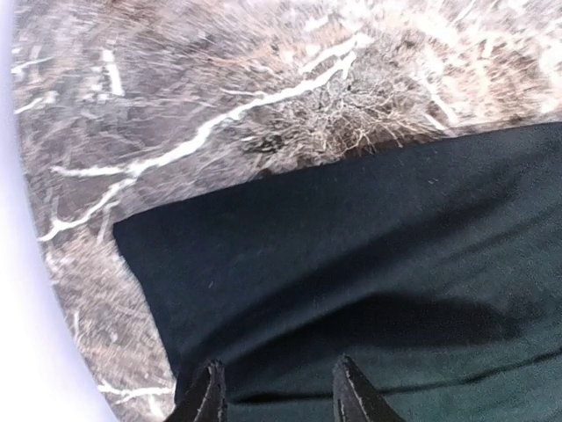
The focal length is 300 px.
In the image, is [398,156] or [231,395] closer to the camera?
[398,156]

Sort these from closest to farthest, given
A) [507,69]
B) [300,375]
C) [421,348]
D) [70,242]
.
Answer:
[507,69] < [421,348] < [300,375] < [70,242]

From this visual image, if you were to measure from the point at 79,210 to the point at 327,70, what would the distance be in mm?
194

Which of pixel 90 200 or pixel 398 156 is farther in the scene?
pixel 90 200

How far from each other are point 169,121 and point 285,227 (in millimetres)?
92

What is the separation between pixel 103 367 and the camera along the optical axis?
8.96 inches

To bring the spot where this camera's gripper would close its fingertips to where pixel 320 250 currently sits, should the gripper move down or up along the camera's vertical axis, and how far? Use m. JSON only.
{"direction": "up", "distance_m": 0.034}

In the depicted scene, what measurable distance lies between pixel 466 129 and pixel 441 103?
0.02 meters

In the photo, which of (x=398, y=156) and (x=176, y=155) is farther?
(x=176, y=155)

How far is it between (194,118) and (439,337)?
0.19 metres

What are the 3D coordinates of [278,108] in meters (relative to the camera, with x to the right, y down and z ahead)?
(0.003, -0.054, 0.151)

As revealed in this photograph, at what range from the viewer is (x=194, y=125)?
6.38 inches

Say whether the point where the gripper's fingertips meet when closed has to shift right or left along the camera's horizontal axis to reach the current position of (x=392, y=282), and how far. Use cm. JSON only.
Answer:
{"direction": "right", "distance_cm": 6.3}

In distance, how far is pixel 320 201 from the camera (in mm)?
154

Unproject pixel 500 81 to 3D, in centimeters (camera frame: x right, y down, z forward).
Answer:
(12.4, -7.1, 12.1)

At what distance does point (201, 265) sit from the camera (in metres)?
0.18

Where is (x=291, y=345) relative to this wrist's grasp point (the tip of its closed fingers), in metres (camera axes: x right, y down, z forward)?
(0.009, 0.028, 0.081)

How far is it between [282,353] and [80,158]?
0.19 metres

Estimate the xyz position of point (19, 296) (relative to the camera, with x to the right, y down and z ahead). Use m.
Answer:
(-0.245, 0.082, 0.211)

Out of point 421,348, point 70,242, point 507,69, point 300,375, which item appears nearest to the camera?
point 507,69

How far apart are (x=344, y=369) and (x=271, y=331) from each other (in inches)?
3.76

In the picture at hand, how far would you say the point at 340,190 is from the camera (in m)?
0.15

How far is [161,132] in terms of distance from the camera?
0.17 m

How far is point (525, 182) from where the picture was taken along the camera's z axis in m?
0.13

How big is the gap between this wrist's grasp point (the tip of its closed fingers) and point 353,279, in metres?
0.08

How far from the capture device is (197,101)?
159 mm

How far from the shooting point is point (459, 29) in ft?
0.39
